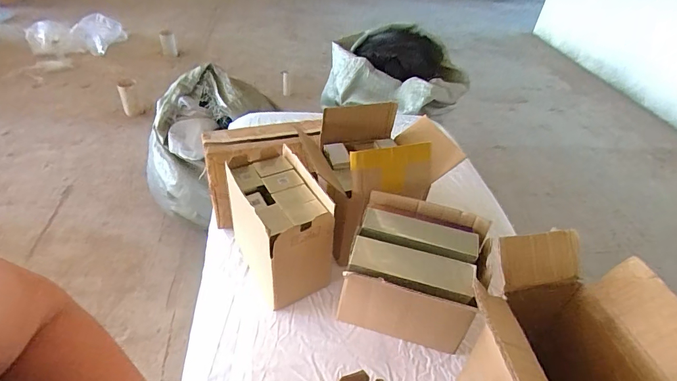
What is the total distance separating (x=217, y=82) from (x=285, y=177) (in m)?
0.846

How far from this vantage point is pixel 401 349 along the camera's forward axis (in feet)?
2.419

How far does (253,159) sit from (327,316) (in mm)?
358

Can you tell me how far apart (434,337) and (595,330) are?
0.278 metres

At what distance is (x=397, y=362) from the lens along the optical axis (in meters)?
0.720

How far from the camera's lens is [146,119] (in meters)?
2.314

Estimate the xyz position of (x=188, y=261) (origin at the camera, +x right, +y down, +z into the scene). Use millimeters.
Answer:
(-606, 286, 1587)

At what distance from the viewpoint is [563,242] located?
52.8 centimetres

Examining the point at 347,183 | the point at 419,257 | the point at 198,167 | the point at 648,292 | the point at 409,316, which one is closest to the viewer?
the point at 648,292

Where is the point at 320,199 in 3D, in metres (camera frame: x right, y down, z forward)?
(-0.034, 0.017, 0.733)

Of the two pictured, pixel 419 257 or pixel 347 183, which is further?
pixel 347 183

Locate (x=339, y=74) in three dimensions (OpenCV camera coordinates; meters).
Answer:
(0.004, -0.521, 1.760)

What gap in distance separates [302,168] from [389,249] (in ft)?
0.899

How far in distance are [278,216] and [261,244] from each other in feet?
0.646

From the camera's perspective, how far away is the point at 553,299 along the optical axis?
1.860 ft

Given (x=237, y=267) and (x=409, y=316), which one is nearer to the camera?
(x=409, y=316)

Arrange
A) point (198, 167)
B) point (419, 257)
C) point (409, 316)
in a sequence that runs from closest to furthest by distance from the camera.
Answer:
1. point (419, 257)
2. point (409, 316)
3. point (198, 167)

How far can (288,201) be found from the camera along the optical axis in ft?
2.462

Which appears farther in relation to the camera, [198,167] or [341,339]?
[198,167]

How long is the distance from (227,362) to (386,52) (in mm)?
1551

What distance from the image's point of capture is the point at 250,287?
0.821 metres

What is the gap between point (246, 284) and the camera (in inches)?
32.53

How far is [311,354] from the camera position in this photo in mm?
706
